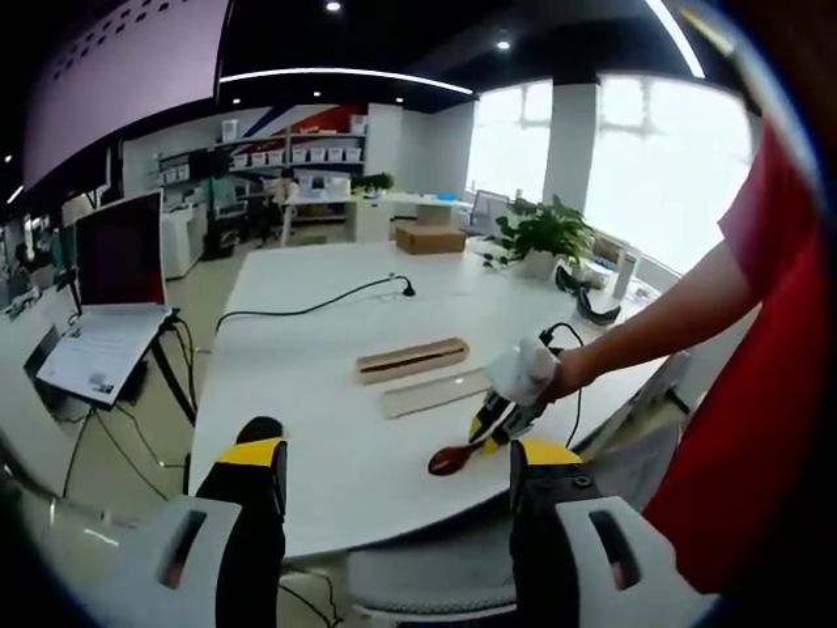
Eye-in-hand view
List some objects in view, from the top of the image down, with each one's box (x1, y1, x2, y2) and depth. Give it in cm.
1. white storage bin: [350, 115, 367, 135], 452.8 cm
2. white storage bin: [221, 119, 239, 143], 365.7 cm
3. white storage bin: [327, 148, 344, 162], 465.1 cm
4. white storage bin: [292, 148, 307, 164], 440.2 cm
5. white storage bin: [268, 149, 285, 166], 425.6 cm
6. green potted plant: [352, 173, 394, 194], 326.3 cm
7. green potted plant: [484, 195, 592, 279], 103.4 cm
8. cardboard box: [395, 225, 466, 255], 115.2 cm

